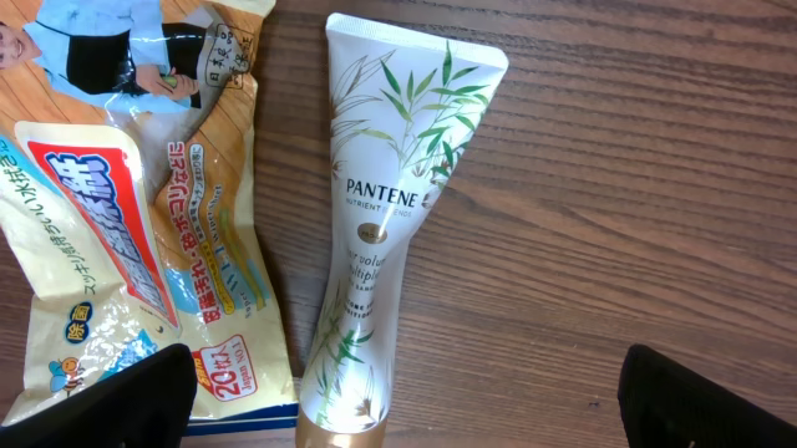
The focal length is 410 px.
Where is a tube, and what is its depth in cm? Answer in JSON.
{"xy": [414, 80], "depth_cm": 16.4}
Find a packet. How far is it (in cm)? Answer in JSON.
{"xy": [126, 176], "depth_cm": 14.5}
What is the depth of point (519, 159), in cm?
21.1
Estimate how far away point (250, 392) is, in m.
0.206
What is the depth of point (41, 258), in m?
0.188
